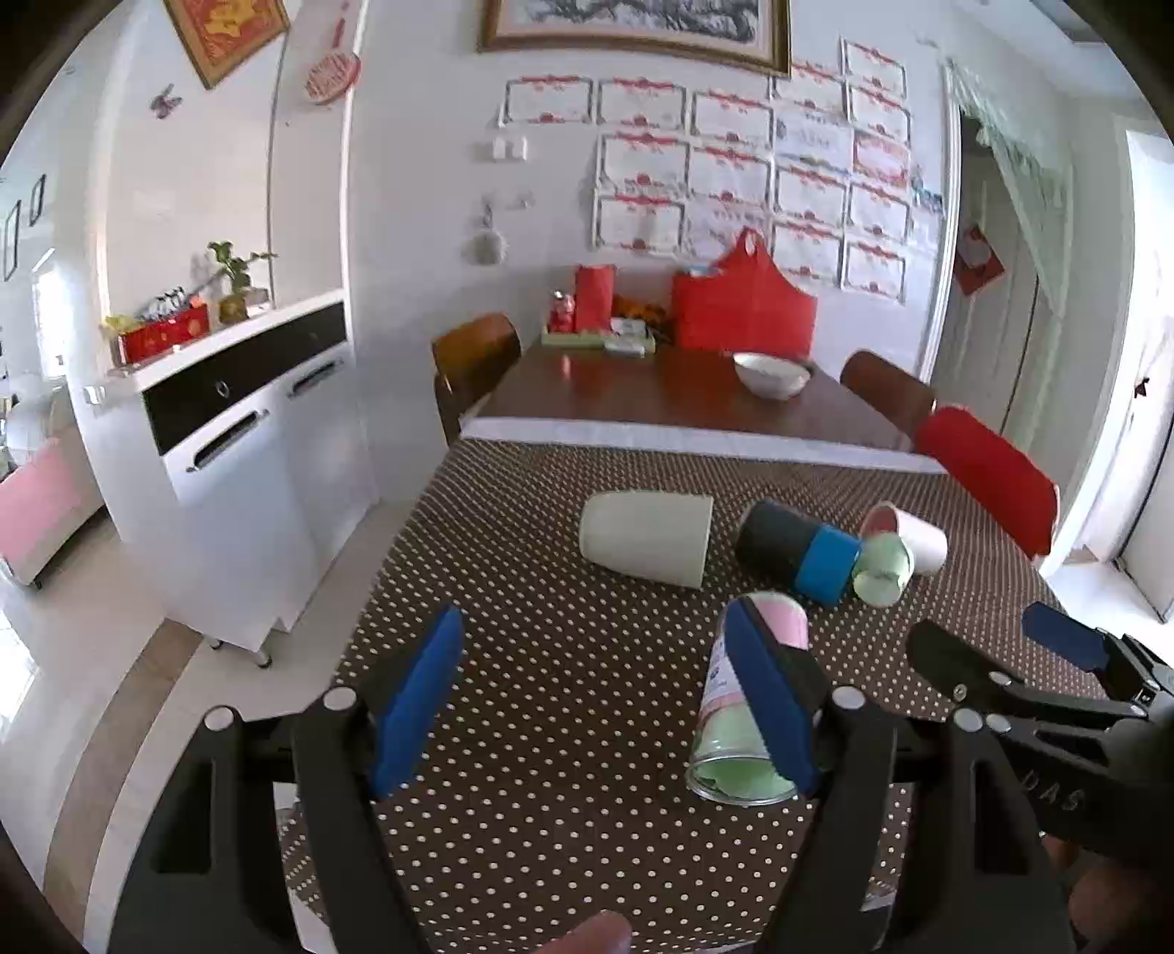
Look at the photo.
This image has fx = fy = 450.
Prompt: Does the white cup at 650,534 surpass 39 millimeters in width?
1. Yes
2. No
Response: 1

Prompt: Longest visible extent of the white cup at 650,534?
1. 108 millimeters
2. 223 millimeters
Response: 1

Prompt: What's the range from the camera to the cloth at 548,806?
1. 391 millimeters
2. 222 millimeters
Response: 2

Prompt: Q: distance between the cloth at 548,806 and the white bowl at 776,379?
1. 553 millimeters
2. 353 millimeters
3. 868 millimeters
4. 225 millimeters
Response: 3

